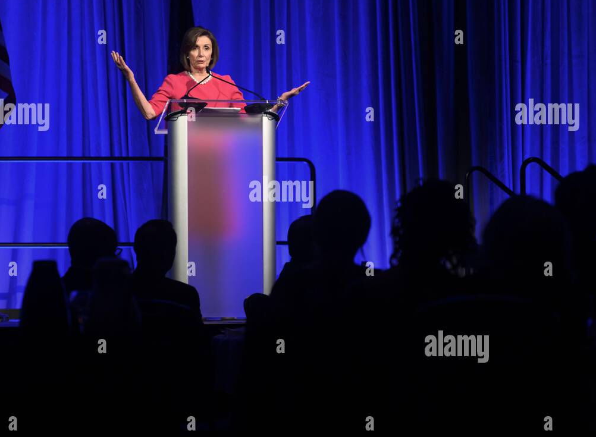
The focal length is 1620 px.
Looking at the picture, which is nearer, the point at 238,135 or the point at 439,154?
the point at 238,135

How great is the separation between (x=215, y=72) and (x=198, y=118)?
4.99 meters

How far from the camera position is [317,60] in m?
12.3

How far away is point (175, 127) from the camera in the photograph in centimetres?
724

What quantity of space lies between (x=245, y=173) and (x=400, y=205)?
304 centimetres

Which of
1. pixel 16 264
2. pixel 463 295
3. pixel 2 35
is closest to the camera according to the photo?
pixel 463 295

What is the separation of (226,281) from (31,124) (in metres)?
4.66

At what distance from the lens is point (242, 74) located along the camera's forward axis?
1223 centimetres

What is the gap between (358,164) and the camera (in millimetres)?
12420

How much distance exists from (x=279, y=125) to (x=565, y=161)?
7.29 ft

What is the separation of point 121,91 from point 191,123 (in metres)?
4.71

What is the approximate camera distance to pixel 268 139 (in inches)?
285

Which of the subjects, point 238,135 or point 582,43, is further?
point 582,43

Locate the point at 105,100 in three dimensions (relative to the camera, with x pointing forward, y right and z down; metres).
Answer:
(11.83, -1.41, -0.86)

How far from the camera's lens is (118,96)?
38.9ft

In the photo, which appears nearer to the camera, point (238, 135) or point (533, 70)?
point (238, 135)

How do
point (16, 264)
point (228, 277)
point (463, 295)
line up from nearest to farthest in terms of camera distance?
point (463, 295)
point (228, 277)
point (16, 264)

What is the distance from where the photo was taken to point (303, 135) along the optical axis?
40.5 ft

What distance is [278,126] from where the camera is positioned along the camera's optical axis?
12.3 m

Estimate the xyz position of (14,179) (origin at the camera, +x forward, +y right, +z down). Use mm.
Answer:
(11660, -2043, -283)

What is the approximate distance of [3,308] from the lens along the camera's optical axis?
451 inches

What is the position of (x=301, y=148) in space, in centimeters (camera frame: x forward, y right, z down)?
(1234, 2, -53)

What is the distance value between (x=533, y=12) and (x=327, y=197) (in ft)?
27.3
